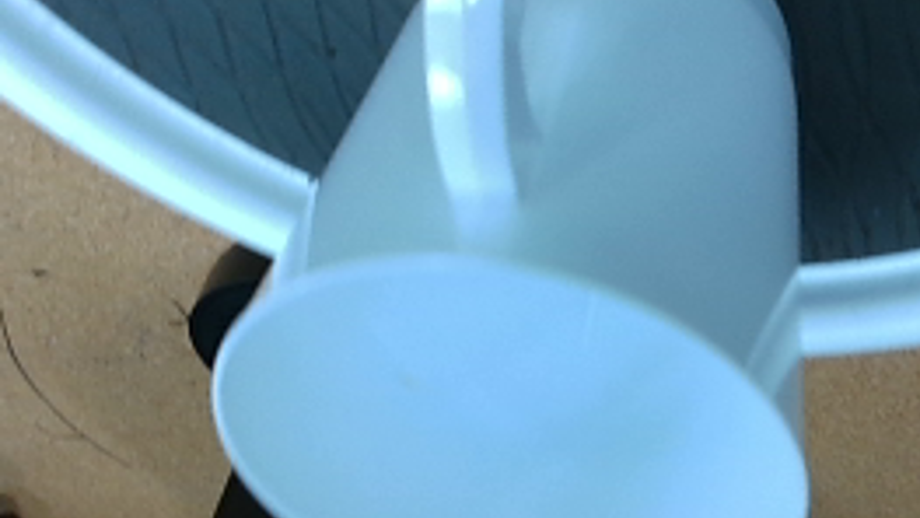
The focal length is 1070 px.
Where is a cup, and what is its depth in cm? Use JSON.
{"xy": [589, 442], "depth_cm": 16.2}
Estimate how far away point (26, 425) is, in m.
0.688
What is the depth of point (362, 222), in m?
0.114
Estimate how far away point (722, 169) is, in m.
0.127
